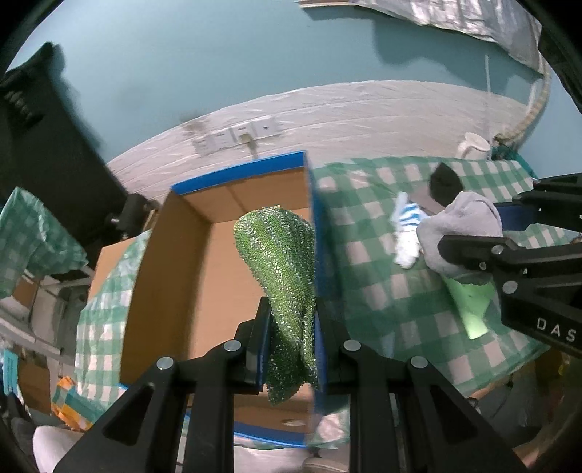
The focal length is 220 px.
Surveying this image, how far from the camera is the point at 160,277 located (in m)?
0.279

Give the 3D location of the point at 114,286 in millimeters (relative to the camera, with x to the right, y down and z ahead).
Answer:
(-387, 89, 374)

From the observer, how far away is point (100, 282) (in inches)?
15.39

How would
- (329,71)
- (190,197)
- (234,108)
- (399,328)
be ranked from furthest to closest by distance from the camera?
(234,108) > (329,71) > (190,197) > (399,328)

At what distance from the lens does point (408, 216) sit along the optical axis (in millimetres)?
280

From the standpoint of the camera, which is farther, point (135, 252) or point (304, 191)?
point (135, 252)

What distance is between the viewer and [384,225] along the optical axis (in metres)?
0.326

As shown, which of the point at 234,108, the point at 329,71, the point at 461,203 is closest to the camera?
the point at 461,203

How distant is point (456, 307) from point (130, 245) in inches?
24.66

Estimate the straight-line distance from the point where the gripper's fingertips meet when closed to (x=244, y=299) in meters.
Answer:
0.195

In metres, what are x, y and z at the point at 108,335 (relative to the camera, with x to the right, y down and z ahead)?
(-0.381, 0.189, 0.324)

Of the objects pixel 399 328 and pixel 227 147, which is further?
pixel 227 147

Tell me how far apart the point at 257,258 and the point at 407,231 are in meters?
0.244

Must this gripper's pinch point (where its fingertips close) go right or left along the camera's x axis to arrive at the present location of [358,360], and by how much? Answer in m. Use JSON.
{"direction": "right", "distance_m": 0.024}

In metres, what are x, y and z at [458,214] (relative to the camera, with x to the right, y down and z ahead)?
(0.096, -0.018, 0.099)

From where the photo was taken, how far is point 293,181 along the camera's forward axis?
0.304 meters

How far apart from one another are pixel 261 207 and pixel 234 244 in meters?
0.075

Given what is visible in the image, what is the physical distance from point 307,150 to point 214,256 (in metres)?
0.642

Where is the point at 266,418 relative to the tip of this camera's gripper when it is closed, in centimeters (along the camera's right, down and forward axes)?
(-2.3, 14.0, 4.5)

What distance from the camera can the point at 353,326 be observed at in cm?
24.6

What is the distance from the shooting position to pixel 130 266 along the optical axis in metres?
0.395

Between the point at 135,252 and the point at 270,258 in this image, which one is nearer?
the point at 270,258

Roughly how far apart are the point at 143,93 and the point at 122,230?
0.583 meters

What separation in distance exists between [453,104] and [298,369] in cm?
102.5

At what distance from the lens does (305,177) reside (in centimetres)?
29.5

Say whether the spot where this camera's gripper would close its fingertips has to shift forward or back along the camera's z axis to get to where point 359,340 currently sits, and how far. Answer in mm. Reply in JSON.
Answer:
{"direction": "forward", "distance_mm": 106}

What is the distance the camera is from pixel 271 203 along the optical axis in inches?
13.71
